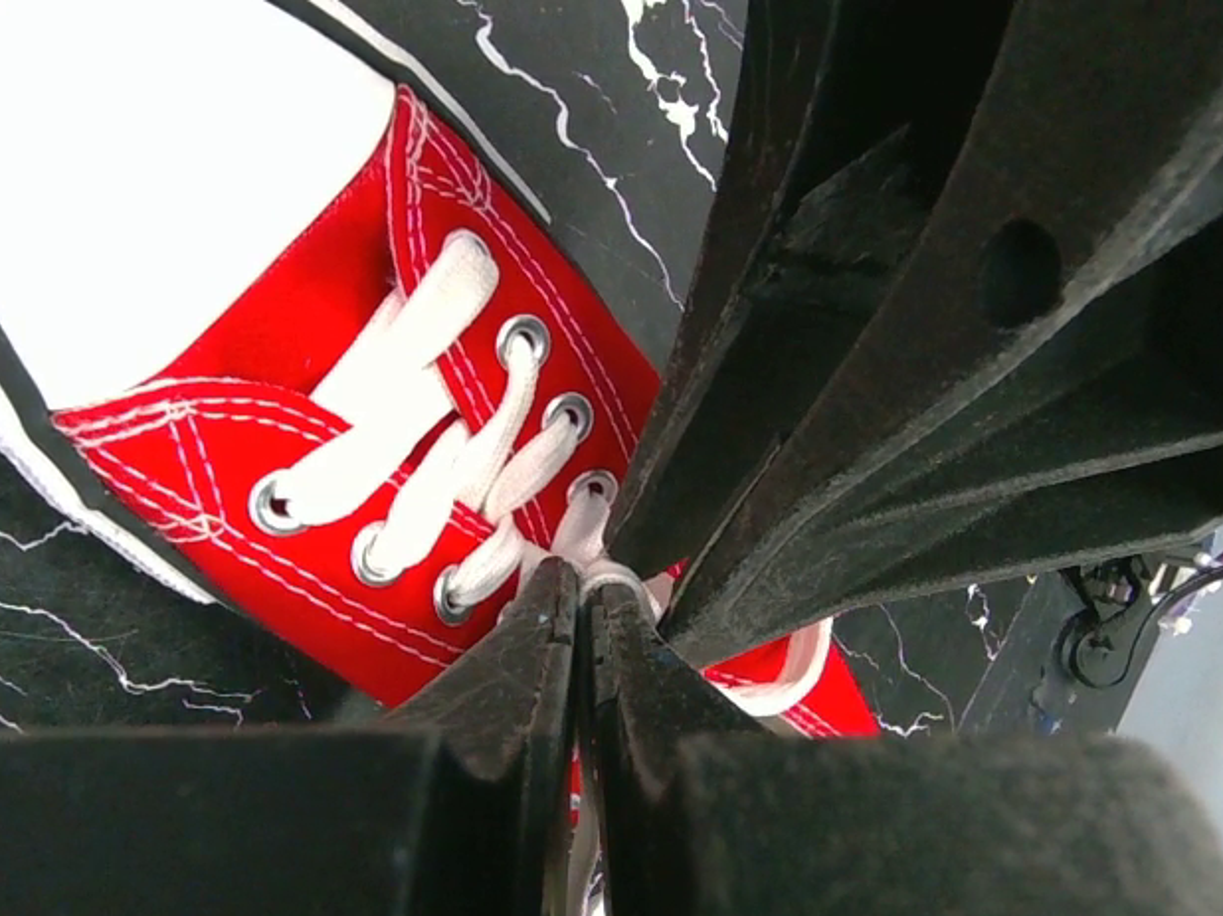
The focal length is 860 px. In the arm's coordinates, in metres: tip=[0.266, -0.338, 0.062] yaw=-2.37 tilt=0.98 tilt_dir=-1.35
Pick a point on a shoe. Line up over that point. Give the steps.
Shoe: pixel (218, 272)
Going straight down, the gripper lands at: (582, 585)
Offset right in the image ≈ -0.059 m
Offset up in the image ≈ 0.049 m
Image right, in the arm's axes = (cos(yaw), sin(yaw)) = (cos(-2.37), sin(-2.37)) = (-0.717, -0.697)
Image up, in the arm's axes = (-sin(yaw), cos(yaw)) = (0.697, -0.717)
Move = offset right × image right + offset up × image up = -0.059 × (-0.717, -0.697) + 0.049 × (0.697, -0.717) = (0.076, 0.006) m
Target = tip + move = (0.266, -0.338) + (0.076, 0.006) = (0.342, -0.332) m
Length of the move = √(0.076² + 0.006²) = 0.076 m
Already lined up (within 0.02 m)? 0.076 ≥ 0.02, so no
